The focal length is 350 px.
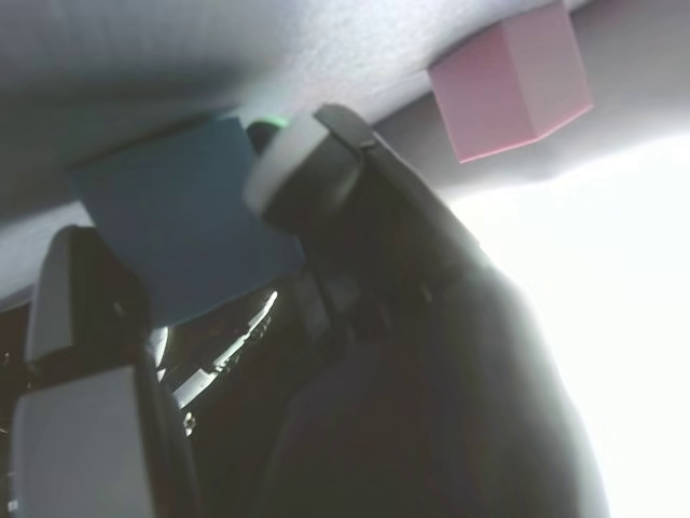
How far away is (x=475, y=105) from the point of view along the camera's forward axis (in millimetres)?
183

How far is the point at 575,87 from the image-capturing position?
0.175 m

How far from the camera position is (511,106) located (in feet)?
0.551

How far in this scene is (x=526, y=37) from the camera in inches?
6.33

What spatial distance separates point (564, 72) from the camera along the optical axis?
172mm

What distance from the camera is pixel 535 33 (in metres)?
0.163
